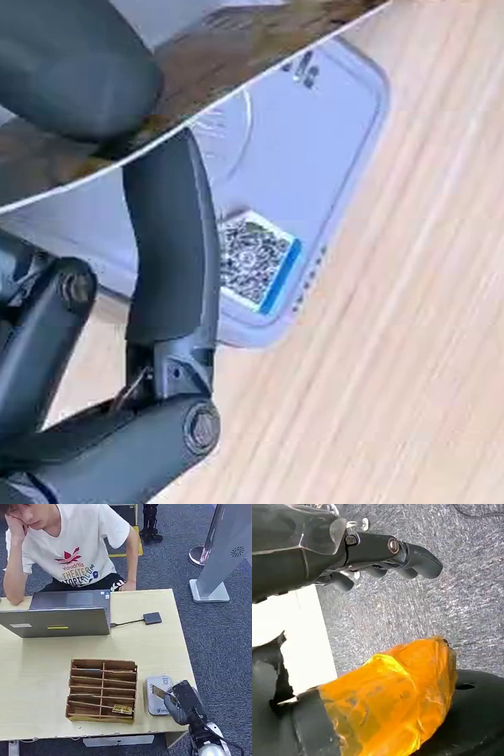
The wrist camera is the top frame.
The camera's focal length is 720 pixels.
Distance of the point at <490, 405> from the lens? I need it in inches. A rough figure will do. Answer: 12 in
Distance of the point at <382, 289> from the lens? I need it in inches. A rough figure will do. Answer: 10 in
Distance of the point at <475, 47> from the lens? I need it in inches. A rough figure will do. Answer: 10 in
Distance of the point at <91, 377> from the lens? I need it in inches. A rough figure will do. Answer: 8 in
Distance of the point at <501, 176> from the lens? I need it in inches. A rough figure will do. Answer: 11 in
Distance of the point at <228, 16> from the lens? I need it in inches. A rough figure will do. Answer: 7 in
